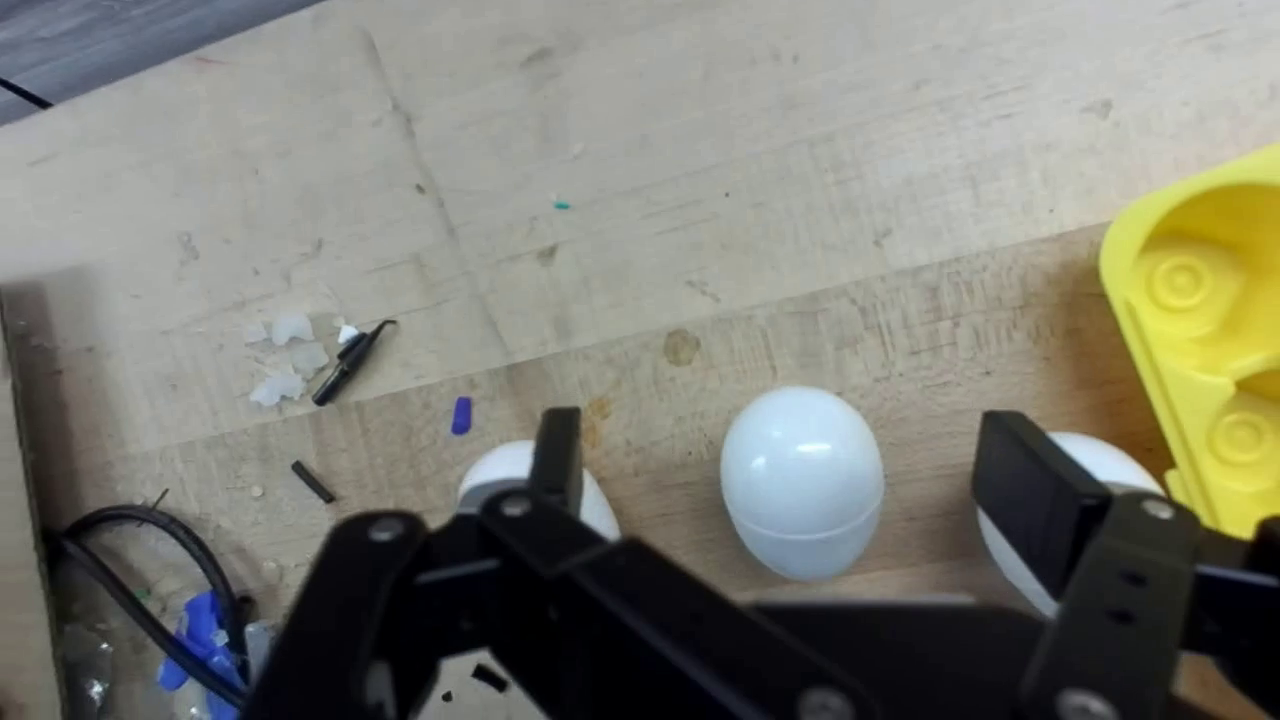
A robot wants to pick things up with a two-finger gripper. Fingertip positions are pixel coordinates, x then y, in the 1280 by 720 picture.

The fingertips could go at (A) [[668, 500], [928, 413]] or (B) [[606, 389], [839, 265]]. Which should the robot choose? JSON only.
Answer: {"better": "A", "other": "misses"}

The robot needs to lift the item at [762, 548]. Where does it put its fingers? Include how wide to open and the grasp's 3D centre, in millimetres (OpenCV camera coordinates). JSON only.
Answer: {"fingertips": [[700, 506], [903, 438]], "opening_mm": 62, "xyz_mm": [45, 33, 215]}

